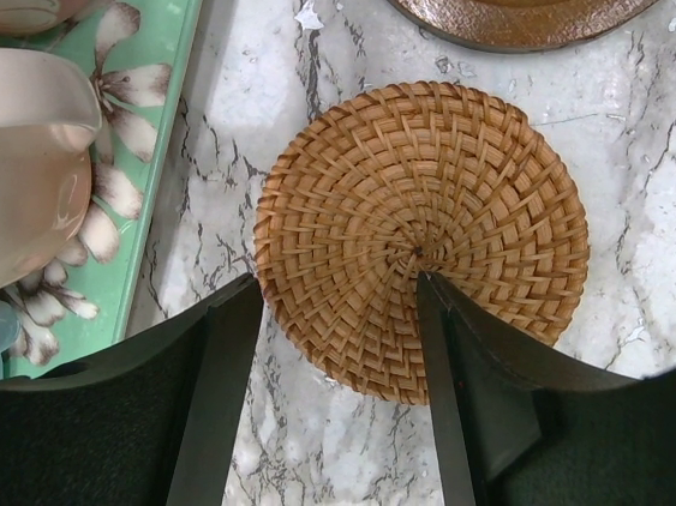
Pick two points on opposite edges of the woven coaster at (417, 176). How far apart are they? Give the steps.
True size ≈ 10.2 cm
Edge pixels: (271, 307), (565, 167)
Apparent size = √((565 - 271)² + (307 - 167)²) = 326 px
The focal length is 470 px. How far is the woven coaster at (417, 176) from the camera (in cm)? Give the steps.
Depth = focal length · true size / apparent size = 470 · 10.2 / 326 = 14.7 cm
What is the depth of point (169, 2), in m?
0.15
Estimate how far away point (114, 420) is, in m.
0.06
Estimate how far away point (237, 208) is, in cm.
16.5
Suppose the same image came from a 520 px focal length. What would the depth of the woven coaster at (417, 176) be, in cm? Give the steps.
Depth = focal length · true size / apparent size = 520 · 10.2 / 326 = 16.3 cm
